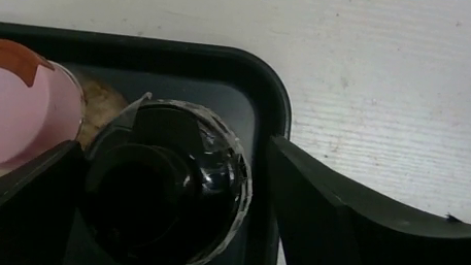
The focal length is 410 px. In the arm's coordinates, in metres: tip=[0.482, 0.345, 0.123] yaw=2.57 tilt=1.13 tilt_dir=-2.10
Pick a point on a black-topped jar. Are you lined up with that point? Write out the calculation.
Black-topped jar: at (166, 200)
Where the gripper would land, going straight down: (173, 147)
Error right in the image ≈ 0.002 m
Error up in the image ≈ -0.019 m
Image right, in the arm's axes = (cos(yaw), sin(yaw)) = (cos(2.57), sin(2.57)) = (-0.841, 0.541)
Image up, in the arm's axes = (-sin(yaw), cos(yaw)) = (-0.541, -0.841)
Move = error right × image right + error up × image up = 0.002 × (-0.841, 0.541) + (-0.019) × (-0.541, -0.841) = (0.009, 0.017) m
Goal = tip + move = (0.482, 0.345) + (0.009, 0.017) = (0.491, 0.362) m
Distance to move = √(0.009² + 0.017²) = 0.019 m
Lined up (within 0.02 m)? 0.019 < 0.02, so yes
